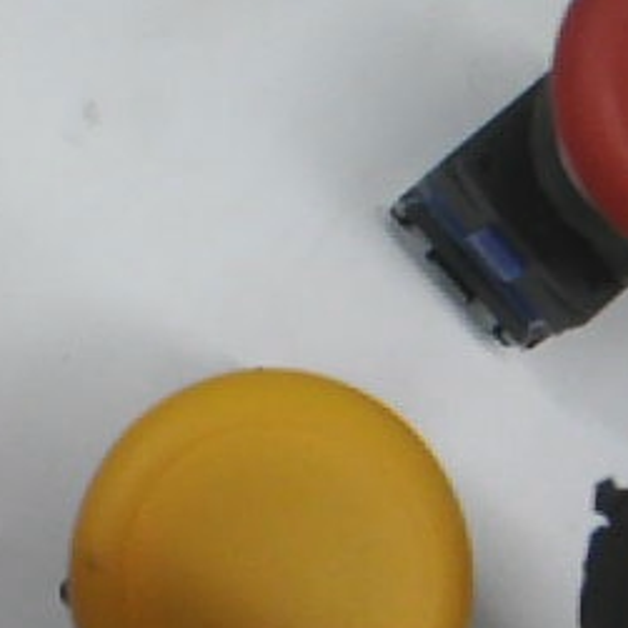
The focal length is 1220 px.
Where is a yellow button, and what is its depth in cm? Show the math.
Position in the image: (276, 559)
Edges: (71, 576), (471, 576)
Size in pixels = 471 - 71 = 400 px
Real size ≈ 3.8 cm
Depth = focal length · real size / size in pixels = 1220 · 3.8 / 400 = 11.6 cm
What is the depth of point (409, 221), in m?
0.197
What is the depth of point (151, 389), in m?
0.194
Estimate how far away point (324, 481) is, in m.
0.117
